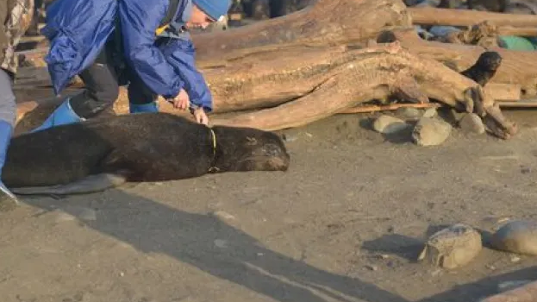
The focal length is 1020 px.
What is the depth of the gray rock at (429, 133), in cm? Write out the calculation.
Edges: (412, 131), (452, 131)
Actual size ~ 32.4 cm
Size in the image = 452 - 412 = 40 px
Distance from the camera = focal length * actual size / size in the image = 1020 * 32.4 / 40 = 826.2 cm
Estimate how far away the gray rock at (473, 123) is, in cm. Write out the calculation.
Edges: (458, 125), (484, 125)
Actual size ~ 22.4 cm
Size in the image = 484 - 458 = 26 px
Distance from the camera = focal length * actual size / size in the image = 1020 * 22.4 / 26 = 878.8 cm
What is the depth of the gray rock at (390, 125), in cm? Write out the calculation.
Edges: (372, 122), (407, 126)
Actual size ~ 29.6 cm
Size in the image = sqrt((407 - 372)**2 + (126 - 122)**2) = 35 px
Distance from the camera = focal length * actual size / size in the image = 1020 * 29.6 / 35 = 862.6 cm
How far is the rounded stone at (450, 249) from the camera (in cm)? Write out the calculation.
Edges: (422, 247), (482, 247)
Actual size ~ 30.9 cm
Size in the image = 482 - 422 = 60 px
Distance from the camera = focal length * actual size / size in the image = 1020 * 30.9 / 60 = 525.3 cm
